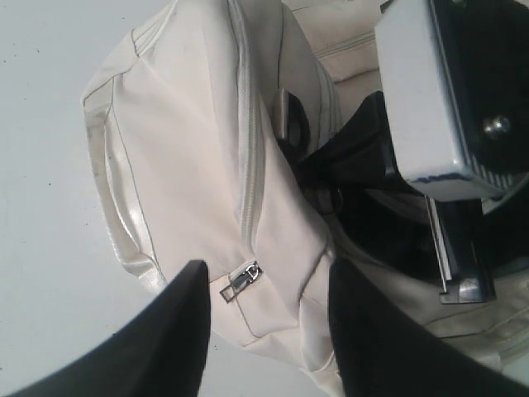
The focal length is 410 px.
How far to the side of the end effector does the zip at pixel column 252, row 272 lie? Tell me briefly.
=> Should be 0.9cm to the left.
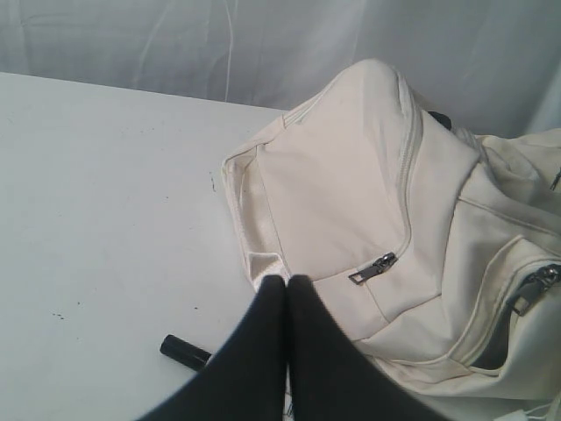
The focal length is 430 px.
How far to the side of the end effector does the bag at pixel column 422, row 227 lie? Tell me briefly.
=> Should be 8.6cm to the right.
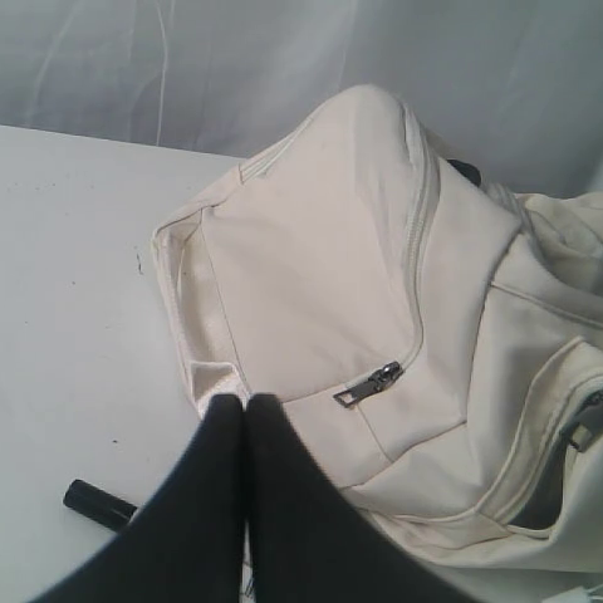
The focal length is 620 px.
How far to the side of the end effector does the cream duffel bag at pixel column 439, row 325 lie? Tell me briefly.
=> Should be 8.6cm to the right.
